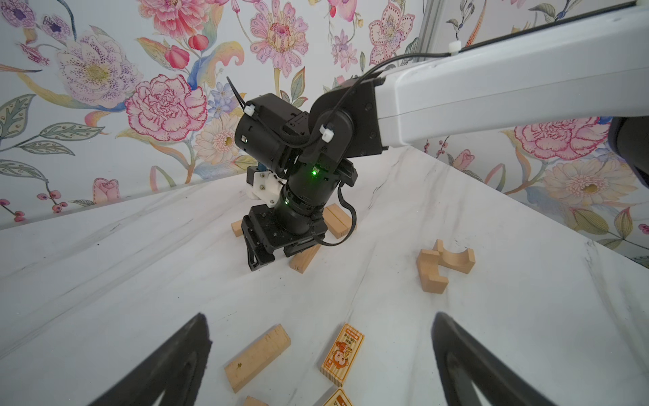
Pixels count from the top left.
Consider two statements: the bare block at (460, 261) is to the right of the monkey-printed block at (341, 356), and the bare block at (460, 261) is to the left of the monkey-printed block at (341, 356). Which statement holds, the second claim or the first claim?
the first claim
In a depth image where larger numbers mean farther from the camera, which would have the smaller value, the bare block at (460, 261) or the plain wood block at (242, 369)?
the plain wood block
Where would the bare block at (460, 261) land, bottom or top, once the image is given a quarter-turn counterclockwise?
top
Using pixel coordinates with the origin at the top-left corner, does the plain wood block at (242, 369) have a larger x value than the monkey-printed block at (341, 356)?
no
